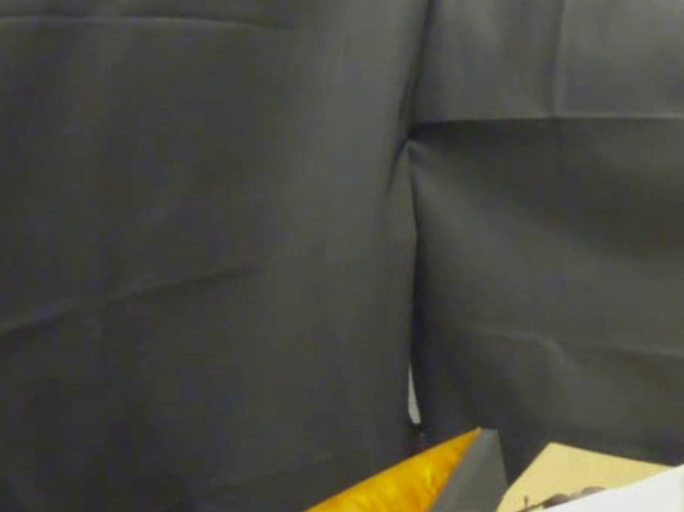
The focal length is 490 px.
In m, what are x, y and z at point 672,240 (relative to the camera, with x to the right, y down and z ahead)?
(0.461, -0.023, 0.566)

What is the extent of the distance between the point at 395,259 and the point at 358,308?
0.13 meters

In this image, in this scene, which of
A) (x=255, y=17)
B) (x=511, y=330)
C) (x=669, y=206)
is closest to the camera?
(x=669, y=206)

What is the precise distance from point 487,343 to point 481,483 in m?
0.77

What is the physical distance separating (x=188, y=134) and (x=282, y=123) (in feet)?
0.55

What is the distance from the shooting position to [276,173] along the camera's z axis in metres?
0.80

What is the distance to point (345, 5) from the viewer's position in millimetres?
798

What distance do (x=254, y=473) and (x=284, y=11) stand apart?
878mm

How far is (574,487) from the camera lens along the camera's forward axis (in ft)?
2.00

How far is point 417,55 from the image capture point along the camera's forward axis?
2.969ft

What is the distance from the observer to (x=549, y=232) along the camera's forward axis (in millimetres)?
723

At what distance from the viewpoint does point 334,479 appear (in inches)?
35.50

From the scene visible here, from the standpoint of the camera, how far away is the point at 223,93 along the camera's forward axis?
72.0 cm

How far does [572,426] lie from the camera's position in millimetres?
744

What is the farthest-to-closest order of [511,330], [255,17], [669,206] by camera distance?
[511,330] > [255,17] > [669,206]

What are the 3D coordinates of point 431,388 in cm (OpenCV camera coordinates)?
(17.0, 31.4, 98.3)

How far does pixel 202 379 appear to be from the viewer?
29.80 inches

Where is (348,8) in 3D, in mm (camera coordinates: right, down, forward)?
(-40, -499, 803)

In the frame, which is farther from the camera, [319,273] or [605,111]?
[319,273]

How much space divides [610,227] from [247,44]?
0.67 m

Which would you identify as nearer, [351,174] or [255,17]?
[255,17]

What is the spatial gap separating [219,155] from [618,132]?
0.62m

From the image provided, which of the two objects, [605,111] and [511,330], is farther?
[511,330]
